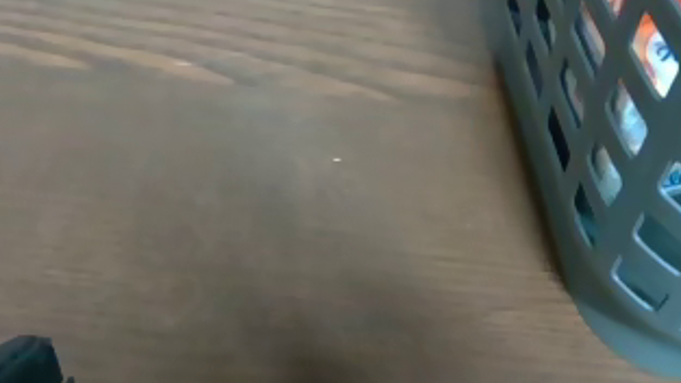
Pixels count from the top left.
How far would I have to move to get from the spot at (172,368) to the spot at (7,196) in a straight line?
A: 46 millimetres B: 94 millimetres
B
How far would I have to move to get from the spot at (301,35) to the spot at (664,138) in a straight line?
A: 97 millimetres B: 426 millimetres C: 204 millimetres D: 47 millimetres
C
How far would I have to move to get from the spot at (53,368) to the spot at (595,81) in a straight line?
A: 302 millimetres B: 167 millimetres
B
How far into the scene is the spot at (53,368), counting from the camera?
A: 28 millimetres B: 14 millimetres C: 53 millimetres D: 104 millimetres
D
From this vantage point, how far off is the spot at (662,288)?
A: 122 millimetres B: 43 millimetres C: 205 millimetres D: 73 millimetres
C
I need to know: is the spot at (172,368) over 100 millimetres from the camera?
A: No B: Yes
B
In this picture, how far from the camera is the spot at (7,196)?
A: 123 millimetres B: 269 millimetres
B
